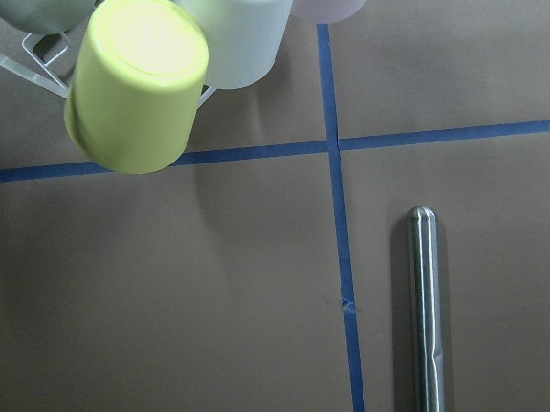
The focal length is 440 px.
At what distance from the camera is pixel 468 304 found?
14.52 inches

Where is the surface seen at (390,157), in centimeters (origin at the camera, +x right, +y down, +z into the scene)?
(9.6, -4.0, 36.6)

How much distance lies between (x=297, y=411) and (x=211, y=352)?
0.283 ft

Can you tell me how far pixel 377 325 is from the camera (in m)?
0.367

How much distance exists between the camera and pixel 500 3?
1.204 feet

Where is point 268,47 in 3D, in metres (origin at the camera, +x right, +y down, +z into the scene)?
(-0.004, -0.091, 0.254)

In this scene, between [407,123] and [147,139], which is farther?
[407,123]

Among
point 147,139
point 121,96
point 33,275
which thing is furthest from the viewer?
point 33,275

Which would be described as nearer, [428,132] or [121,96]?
[121,96]

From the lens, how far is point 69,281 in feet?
1.185

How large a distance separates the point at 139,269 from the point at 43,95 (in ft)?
0.521

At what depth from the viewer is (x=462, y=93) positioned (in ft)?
1.204

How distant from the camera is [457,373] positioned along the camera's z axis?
0.369 metres

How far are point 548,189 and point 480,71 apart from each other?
0.115m

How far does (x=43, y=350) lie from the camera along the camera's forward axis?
14.22 inches

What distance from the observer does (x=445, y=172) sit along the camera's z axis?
0.367 metres

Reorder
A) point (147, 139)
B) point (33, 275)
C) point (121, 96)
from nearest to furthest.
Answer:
point (121, 96)
point (147, 139)
point (33, 275)

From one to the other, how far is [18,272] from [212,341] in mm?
164

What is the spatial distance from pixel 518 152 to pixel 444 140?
65 mm

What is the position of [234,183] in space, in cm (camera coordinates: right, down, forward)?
(-3.3, -1.9, 36.4)

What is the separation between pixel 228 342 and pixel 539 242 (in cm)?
27.3

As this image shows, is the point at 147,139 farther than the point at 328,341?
No

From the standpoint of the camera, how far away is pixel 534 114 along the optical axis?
1.209 ft
